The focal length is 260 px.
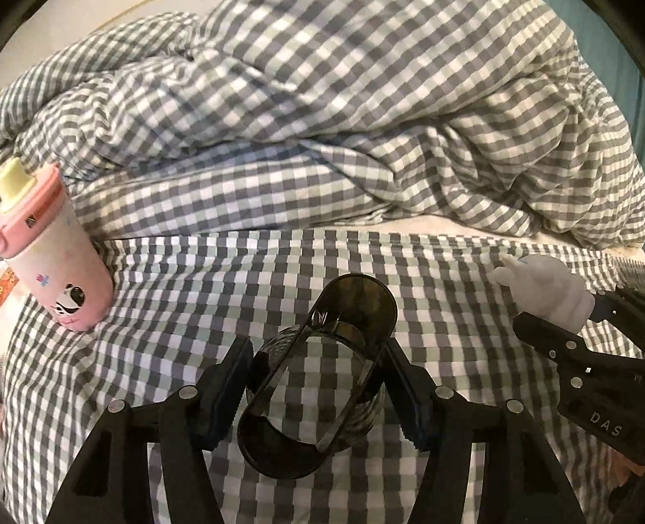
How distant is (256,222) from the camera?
21.7 centimetres

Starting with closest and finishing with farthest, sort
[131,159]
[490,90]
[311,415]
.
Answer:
[311,415]
[490,90]
[131,159]

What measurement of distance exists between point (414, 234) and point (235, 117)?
177mm

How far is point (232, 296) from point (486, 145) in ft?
0.849

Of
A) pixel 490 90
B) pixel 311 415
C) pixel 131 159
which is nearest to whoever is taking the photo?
pixel 311 415

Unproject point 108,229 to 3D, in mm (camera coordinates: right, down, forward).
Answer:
(-212, -36, 191)

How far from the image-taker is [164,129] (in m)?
0.152

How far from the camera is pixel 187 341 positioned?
0.491 ft

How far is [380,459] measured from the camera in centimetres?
10.5

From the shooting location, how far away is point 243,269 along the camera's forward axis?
0.193 meters

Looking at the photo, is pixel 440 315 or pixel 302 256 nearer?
pixel 440 315

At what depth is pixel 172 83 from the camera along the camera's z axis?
0.427ft

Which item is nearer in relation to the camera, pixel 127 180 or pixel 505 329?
pixel 505 329

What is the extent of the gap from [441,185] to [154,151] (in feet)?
0.863

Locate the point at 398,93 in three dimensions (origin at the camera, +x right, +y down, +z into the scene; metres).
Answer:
(0.058, -0.130, 0.162)

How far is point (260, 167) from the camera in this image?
20.1 centimetres

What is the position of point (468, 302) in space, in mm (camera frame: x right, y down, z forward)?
(112, 30, 173)

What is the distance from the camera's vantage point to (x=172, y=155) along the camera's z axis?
181 mm

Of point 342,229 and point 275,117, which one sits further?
point 342,229

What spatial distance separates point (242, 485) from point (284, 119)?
9.06 inches

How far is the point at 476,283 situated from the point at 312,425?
0.163 meters

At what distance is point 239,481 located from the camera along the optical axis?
0.301 feet

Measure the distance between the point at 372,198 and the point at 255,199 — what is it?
103 mm
